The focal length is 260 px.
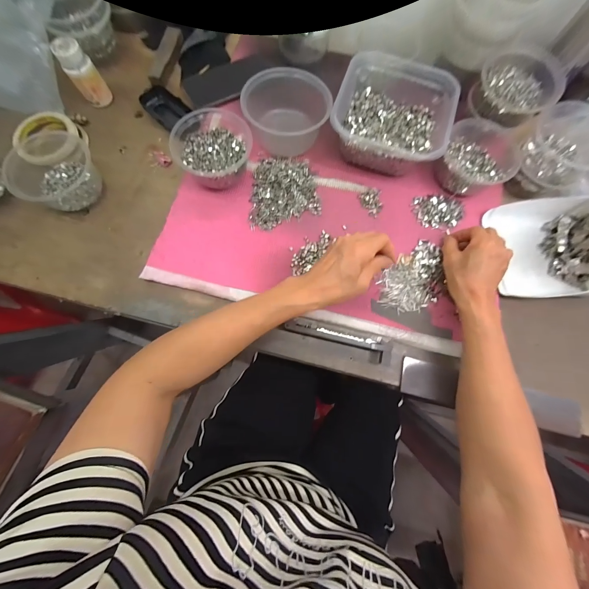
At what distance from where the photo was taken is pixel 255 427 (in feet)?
1.718

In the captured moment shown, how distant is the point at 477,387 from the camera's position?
12.24 inches

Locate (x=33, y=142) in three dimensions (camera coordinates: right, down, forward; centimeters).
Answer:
(-43.1, -25.2, 43.2)

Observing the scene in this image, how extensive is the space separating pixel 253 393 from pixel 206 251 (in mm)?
314

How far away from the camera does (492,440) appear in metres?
0.286

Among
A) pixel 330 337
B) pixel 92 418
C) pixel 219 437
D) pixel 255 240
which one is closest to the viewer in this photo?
pixel 92 418

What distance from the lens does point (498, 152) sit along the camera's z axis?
0.436 metres

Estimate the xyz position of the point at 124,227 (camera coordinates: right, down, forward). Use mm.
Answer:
(-271, -106, 416)

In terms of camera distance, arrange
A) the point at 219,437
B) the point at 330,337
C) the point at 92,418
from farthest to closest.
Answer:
the point at 219,437 > the point at 330,337 > the point at 92,418

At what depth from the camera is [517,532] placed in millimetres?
238

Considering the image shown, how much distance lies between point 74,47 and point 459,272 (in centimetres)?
66.0

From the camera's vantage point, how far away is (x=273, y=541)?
24.4cm

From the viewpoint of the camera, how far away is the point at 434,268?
0.397 meters

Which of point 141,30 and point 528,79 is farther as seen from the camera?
point 141,30

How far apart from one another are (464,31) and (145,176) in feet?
1.823

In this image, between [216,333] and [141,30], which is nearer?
[216,333]

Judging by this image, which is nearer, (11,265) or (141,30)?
(11,265)

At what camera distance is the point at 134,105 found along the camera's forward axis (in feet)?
1.558

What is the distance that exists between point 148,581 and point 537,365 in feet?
1.688

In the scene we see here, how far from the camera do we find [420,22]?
1.396 feet

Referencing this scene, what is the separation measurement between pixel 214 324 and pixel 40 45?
529mm

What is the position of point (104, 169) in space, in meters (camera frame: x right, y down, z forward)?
(-0.311, -0.205, 0.429)

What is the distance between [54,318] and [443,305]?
1.292 meters
